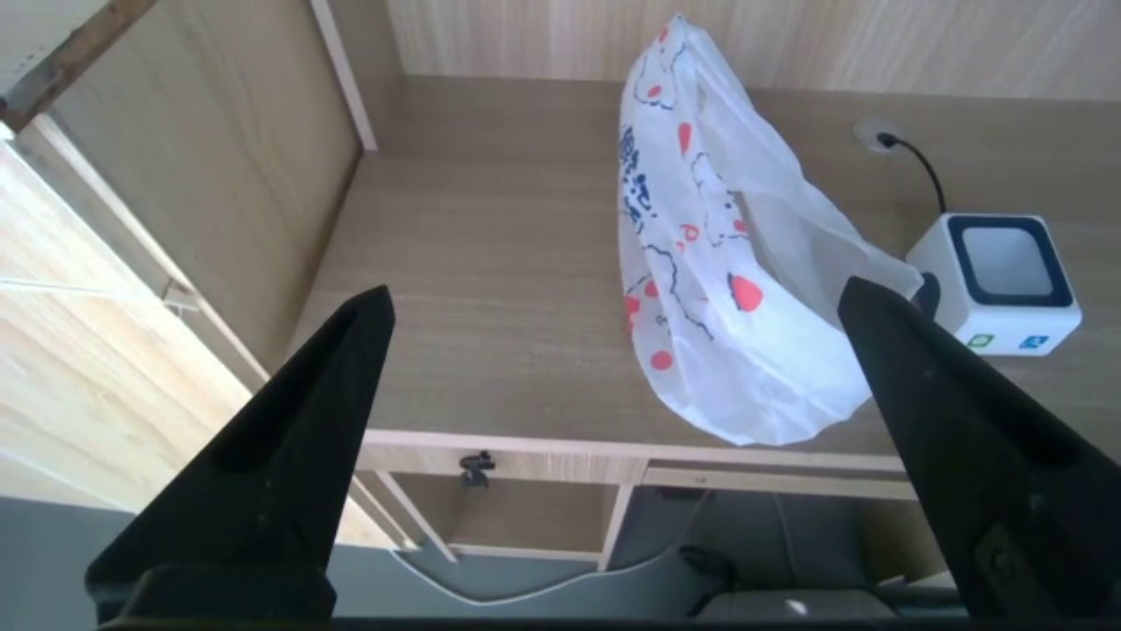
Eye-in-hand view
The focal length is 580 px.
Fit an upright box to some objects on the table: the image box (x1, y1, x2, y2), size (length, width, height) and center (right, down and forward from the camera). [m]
white plastic bag: [618, 16, 921, 445], [0.328, 0.240, 0.159], [0.150, -0.074, 0.478] m

